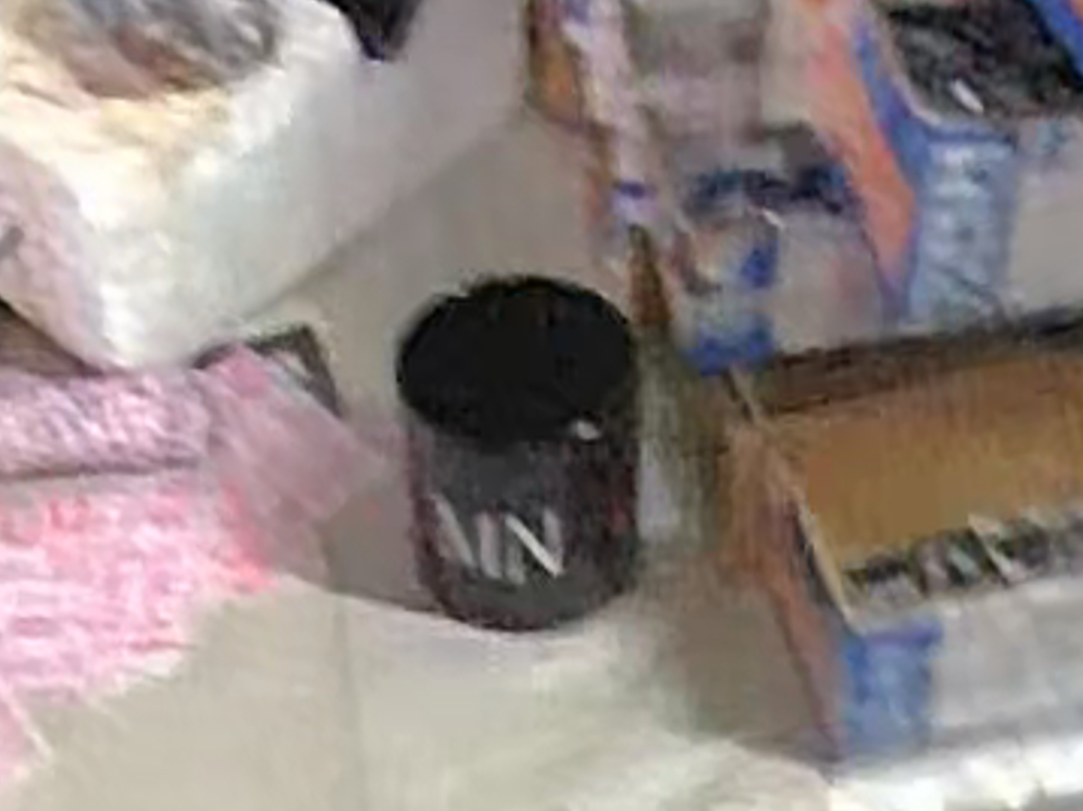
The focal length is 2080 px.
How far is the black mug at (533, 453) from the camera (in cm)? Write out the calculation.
Edges: (518, 274), (518, 632)
Physical size ≈ 12.4 cm
Size in pixels = 632 - 274 = 358 px
Depth = focal length × physical size / size in pixels = 2080 × 12.4 / 358 = 72.0 cm
